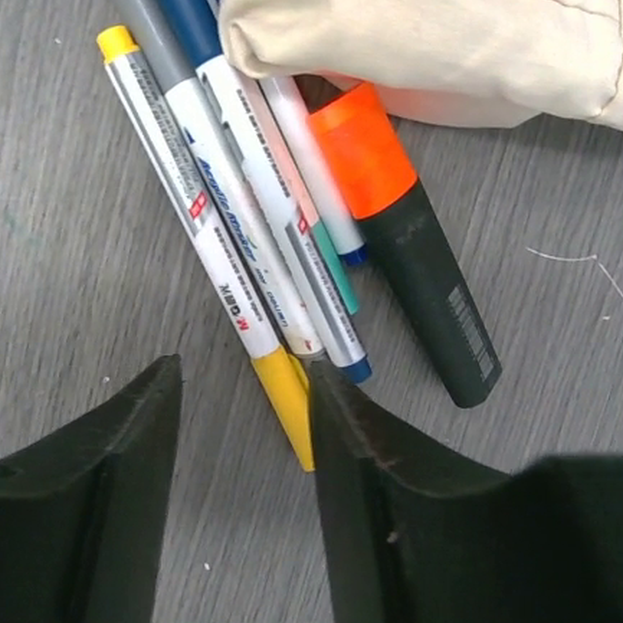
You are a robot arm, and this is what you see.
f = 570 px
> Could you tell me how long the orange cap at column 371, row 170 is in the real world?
I'd put the orange cap at column 371, row 170 at 3.2 centimeters.
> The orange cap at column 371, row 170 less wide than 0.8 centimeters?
No.
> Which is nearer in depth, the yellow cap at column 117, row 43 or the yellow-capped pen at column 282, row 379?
The yellow cap is the nearer one.
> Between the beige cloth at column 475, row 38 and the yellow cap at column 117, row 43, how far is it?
Just about 8.9 centimeters.
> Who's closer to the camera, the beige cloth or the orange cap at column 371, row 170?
The beige cloth is closest.
